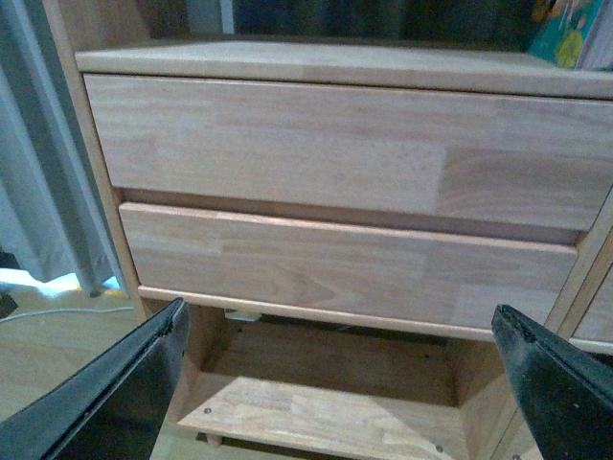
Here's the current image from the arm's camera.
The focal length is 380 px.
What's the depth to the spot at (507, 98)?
35.3 centimeters
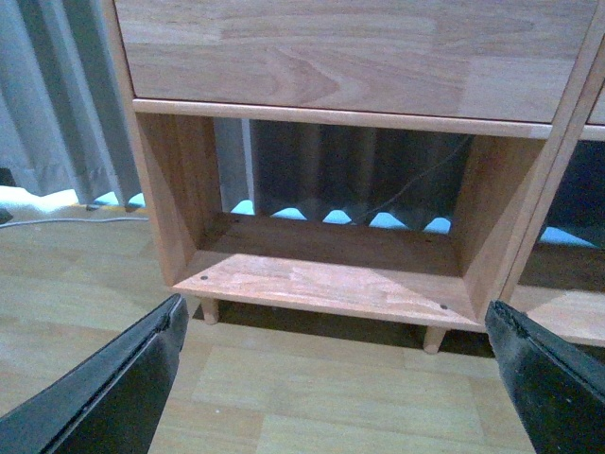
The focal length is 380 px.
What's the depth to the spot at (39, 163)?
107.7 centimeters
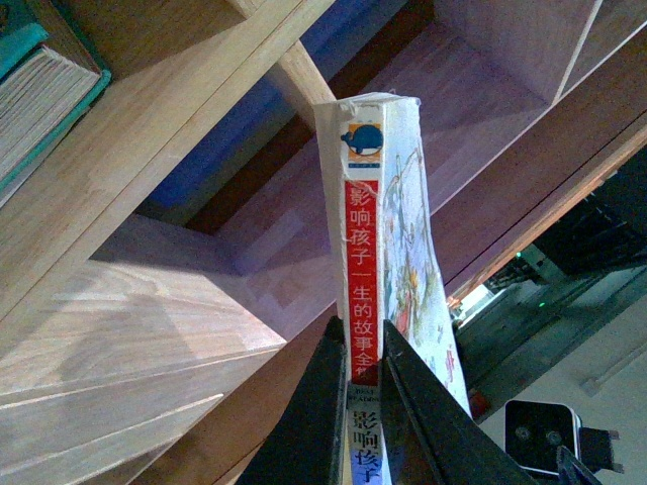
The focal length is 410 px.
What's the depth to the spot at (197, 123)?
22.1 centimeters
